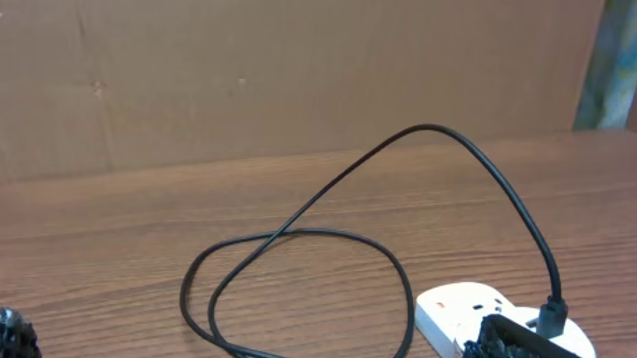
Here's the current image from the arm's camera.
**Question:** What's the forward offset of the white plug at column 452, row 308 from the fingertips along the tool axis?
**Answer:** 17.6 cm

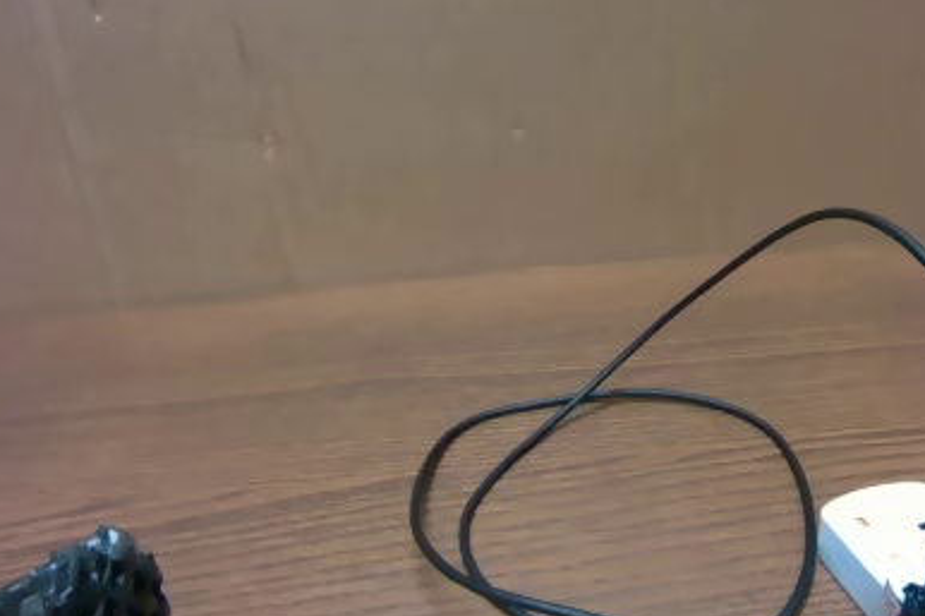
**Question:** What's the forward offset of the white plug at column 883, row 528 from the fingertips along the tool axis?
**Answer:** 17.6 cm

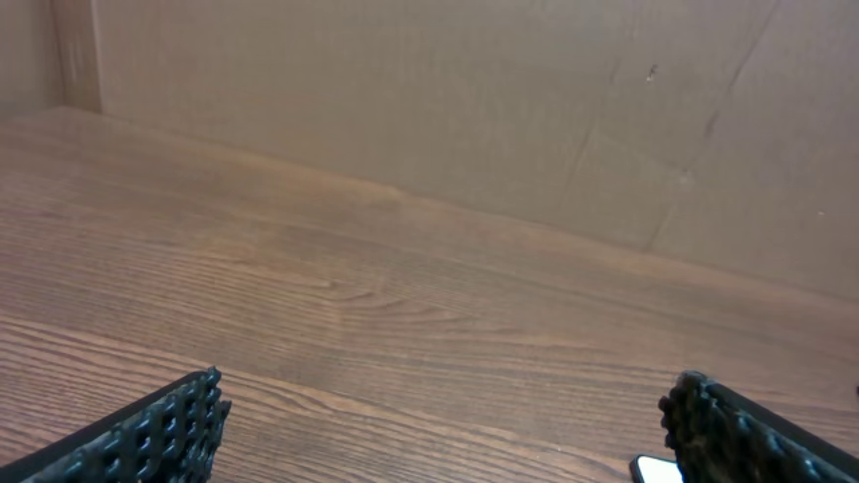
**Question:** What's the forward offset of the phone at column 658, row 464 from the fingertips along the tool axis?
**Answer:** 13.0 cm

